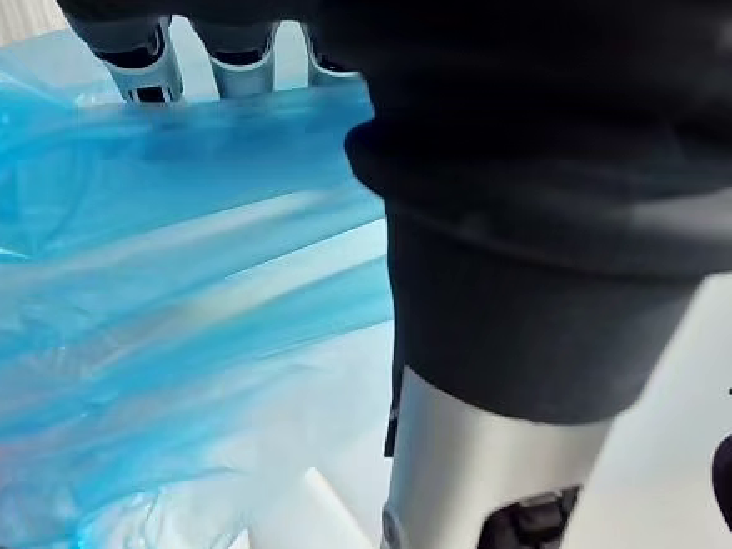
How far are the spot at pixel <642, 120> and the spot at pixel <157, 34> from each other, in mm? That's roughly 133 mm.
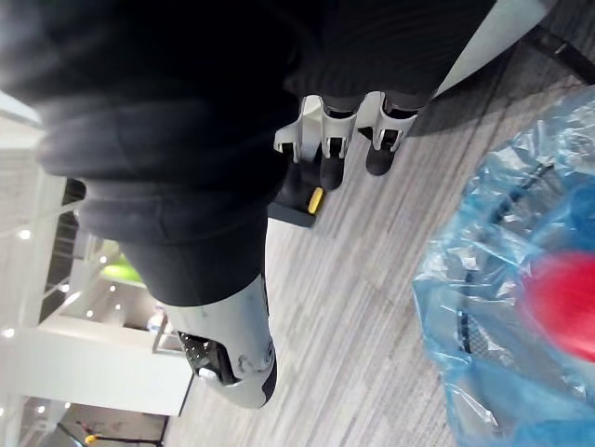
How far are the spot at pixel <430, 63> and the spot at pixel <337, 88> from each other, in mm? That's roughly 19 mm.
